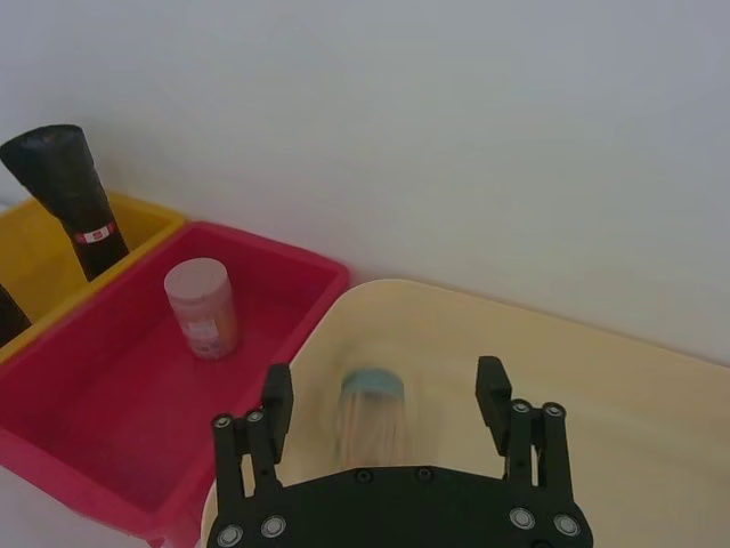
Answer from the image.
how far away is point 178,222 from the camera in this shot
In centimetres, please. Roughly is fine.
Its depth is about 44 cm.

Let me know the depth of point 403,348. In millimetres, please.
Approximately 398 mm.

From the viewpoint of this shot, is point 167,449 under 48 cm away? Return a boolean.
True

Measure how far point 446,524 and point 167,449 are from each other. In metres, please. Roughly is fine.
The distance is about 0.30 m.

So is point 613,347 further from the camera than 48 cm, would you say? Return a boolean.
False

